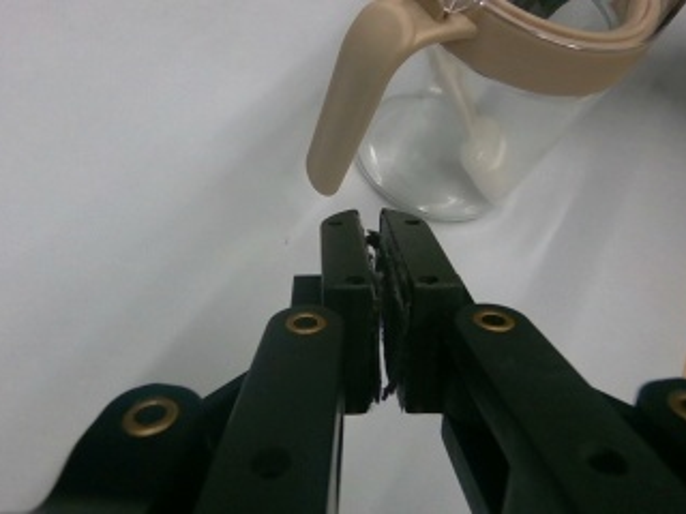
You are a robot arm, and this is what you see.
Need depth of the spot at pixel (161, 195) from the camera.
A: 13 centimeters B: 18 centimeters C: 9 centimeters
B
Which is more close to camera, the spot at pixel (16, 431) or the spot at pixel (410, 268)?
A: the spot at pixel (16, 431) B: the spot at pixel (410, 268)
B
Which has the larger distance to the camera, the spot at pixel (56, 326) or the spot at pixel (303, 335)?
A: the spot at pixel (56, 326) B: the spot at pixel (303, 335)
A
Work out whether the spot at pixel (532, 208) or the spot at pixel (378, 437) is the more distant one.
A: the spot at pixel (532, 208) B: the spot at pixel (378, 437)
A
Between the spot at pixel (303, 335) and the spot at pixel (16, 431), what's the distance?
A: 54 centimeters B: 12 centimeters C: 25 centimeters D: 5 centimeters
B
